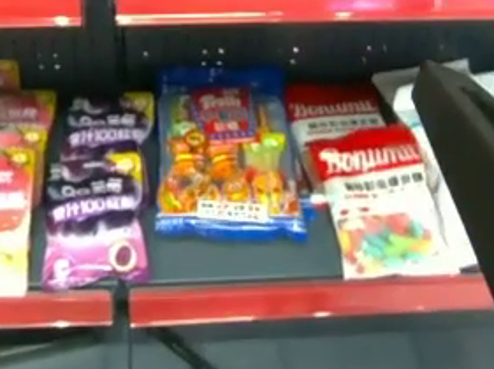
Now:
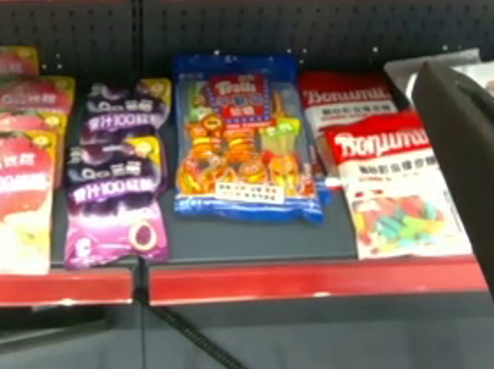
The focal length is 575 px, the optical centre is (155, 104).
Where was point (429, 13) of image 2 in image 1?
[418, 23]
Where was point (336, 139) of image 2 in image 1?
[321, 155]
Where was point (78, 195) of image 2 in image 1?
[57, 214]
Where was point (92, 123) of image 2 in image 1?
[72, 139]
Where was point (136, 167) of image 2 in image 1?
[117, 184]
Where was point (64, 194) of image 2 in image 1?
[42, 212]
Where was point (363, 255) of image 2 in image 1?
[348, 275]
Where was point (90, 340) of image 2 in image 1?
[76, 355]
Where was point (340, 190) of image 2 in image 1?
[325, 208]
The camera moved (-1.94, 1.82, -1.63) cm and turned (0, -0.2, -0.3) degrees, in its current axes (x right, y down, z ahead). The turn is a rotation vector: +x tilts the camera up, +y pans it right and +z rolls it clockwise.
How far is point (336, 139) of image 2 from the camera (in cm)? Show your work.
Match in image 1: (321, 155)
Lens distortion: small
Corrected for the turn = (321, 155) rotated by (0, 0.2, 0.3) degrees = (323, 156)
Parallax in y = 156 - 139 = 17 px
Pixels from centre = 156 - 104 = 52 px
Depth = (focal length * move down - pixels from centre * move ahead) / parallax = (575 * 1.82 - 52 * (-1.63)) / 17 = (1046.5 - (-84.76)) / 17 = 1131.26 / 17 = 66.5 cm
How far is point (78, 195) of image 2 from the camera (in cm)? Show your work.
Match in image 1: (57, 214)
Lens distortion: small
Corrected for the turn = (57, 214) rotated by (0, 0.2, 0.3) degrees = (58, 213)
Parallax in x = 58 - 78 = -20 px
Pixels from centre = 58 - 155 = -97 px
Depth = (focal length * move right - pixels from centre * move ahead) / parallax = (575 * (-1.94) - (-97) * (-1.63)) / (-20) = (-1115.5 - 158.11) / (-20) = -1273.61 / (-20) = 63.7 cm
